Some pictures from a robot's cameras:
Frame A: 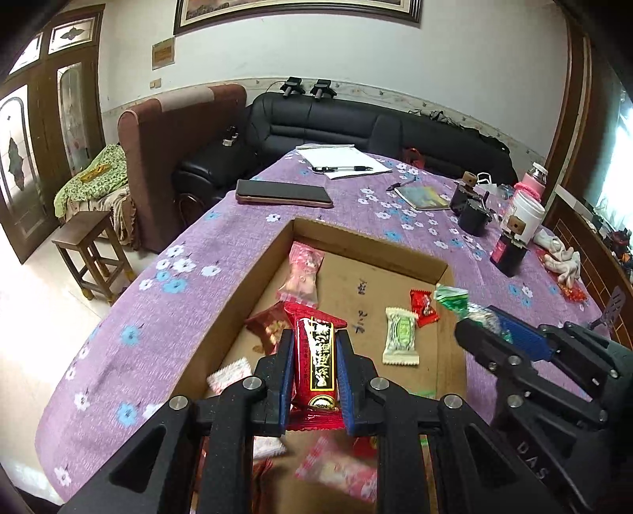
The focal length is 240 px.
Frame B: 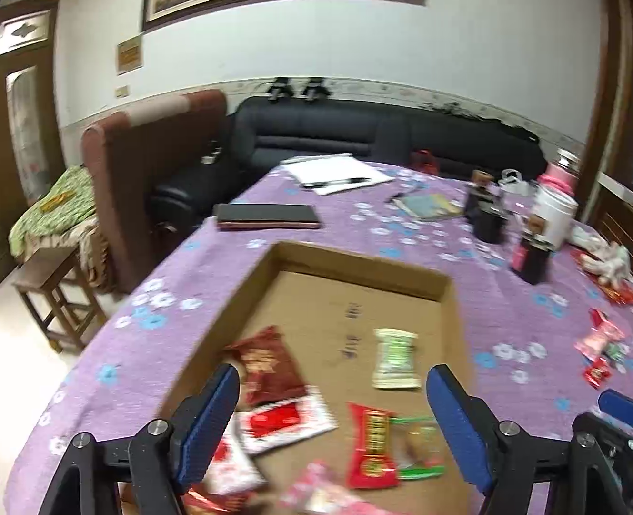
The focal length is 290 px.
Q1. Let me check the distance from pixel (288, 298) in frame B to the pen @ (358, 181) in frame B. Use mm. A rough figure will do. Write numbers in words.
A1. Three hundred seventy-two millimetres.

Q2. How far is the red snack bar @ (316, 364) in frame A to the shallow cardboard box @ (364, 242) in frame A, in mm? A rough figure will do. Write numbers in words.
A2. Two hundred two millimetres.

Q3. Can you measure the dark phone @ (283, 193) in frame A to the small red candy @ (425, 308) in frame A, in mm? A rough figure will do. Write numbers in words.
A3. Two hundred seventy-eight millimetres.

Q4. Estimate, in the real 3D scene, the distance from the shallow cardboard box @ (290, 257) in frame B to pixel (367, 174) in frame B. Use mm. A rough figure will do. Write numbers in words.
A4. Three hundred seventy-one millimetres.

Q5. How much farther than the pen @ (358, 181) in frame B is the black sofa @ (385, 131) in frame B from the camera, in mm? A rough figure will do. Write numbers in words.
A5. Seven hundred fifty-seven millimetres.

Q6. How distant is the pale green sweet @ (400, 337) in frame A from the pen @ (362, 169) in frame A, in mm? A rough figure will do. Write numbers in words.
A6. Four hundred forty-one millimetres.

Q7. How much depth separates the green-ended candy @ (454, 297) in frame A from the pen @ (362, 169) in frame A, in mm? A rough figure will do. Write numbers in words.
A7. Three hundred ninety-seven millimetres.

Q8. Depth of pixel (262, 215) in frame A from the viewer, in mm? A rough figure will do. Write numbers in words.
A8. Three hundred forty-eight millimetres.

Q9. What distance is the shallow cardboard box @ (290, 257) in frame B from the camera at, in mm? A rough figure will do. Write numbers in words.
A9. Three hundred thirty-six millimetres.

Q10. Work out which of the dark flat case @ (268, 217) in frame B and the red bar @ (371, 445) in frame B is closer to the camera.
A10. The red bar.

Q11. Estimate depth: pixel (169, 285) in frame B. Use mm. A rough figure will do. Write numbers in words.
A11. Three hundred nine millimetres.

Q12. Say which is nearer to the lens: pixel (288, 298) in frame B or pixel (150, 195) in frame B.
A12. Pixel (288, 298) in frame B.

